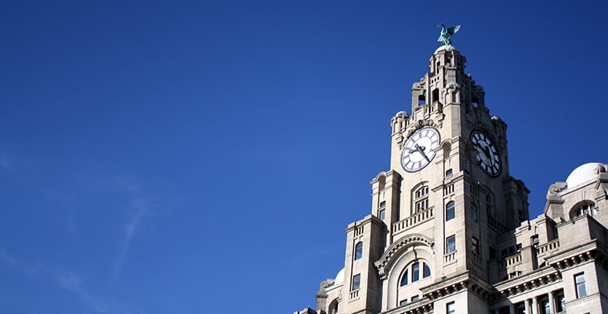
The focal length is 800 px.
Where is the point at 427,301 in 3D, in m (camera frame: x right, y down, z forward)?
(10.40, 12.12, 67.38)

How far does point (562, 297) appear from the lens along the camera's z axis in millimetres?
60625

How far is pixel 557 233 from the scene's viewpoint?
66625mm

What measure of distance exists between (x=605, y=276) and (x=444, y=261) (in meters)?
14.1

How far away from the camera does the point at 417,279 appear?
7212 cm

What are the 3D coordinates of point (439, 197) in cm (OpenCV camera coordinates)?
(1244, 369, 7319)

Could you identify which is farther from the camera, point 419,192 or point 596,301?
point 419,192

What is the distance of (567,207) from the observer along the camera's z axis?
7019 centimetres

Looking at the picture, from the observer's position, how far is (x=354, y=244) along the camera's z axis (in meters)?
78.3

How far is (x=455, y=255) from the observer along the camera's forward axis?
67625 mm

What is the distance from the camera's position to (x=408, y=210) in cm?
7806

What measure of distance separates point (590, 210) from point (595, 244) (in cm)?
1131

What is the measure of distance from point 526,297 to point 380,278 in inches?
618

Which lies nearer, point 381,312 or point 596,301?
point 596,301

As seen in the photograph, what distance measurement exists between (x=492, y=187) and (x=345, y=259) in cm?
1606

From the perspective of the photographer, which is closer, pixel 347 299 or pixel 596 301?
pixel 596 301

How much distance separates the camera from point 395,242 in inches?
2950

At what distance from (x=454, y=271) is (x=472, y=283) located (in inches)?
102

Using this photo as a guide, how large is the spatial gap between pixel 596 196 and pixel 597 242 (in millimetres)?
10632

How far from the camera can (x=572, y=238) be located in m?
61.0

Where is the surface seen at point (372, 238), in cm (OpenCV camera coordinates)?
(659, 779, 7681)
